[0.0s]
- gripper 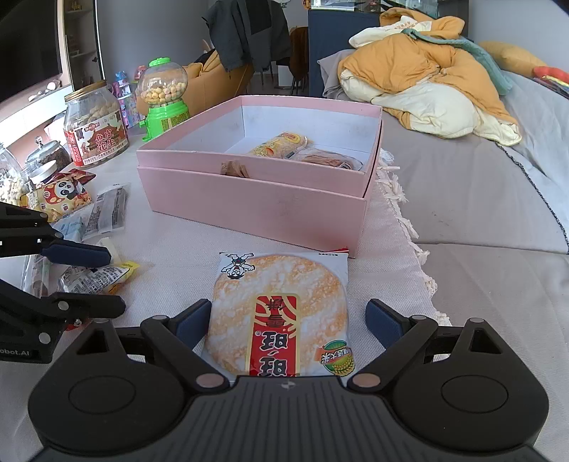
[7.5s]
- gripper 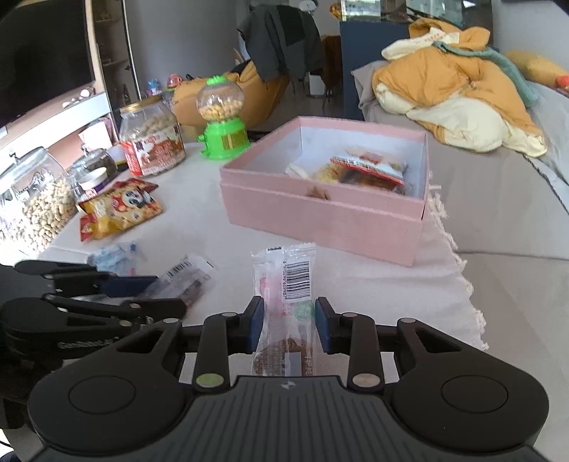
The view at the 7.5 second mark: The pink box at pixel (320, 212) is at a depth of 230 millimeters.
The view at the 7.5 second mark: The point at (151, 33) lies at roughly 2059 millimeters from the camera.
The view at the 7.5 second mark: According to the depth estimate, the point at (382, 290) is 206 millimeters from the camera.
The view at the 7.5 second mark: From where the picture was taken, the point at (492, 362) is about 50 millimeters away.
